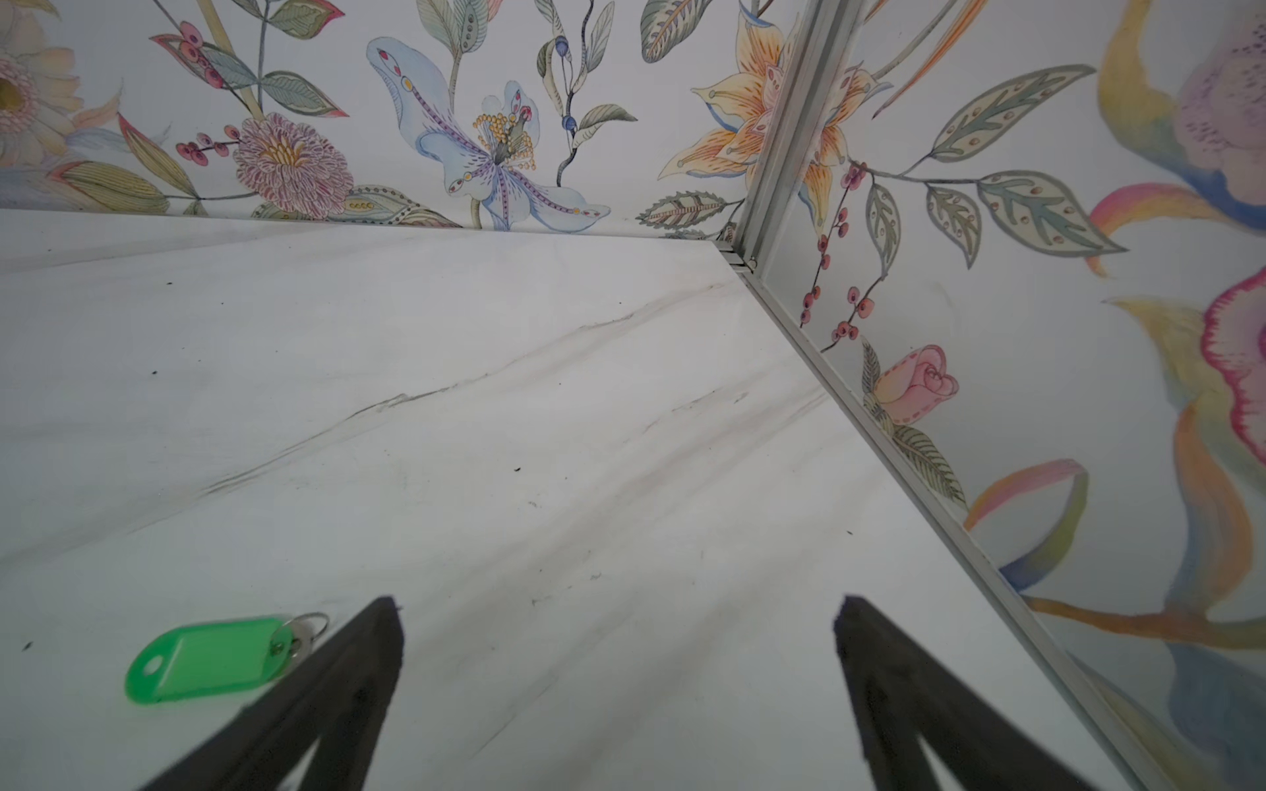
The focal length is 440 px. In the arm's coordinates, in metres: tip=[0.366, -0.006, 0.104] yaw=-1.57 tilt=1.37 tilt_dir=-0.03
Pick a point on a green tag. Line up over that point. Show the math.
Green tag: at (200, 660)
Spot straight below the gripper: (575, 759)
Error right in the image ≈ -0.132 m
Error up in the image ≈ 0.022 m
Image right, in the arm's axes = (cos(yaw), sin(yaw)) = (cos(-1.57), sin(-1.57)) = (0.001, -1.000)
Image up, in the arm's axes = (-sin(yaw), cos(yaw)) = (1.000, 0.001)
Move = error right × image right + error up × image up = -0.132 × (0.001, -1.000) + 0.022 × (1.000, 0.001) = (0.022, 0.132) m
New position = tip + move = (0.366, -0.006) + (0.022, 0.132) = (0.388, 0.126) m
Distance to move = √(0.022² + 0.132²) = 0.134 m
Lined up before the move (within 0.02 m)? 0.134 ≥ 0.02, so no
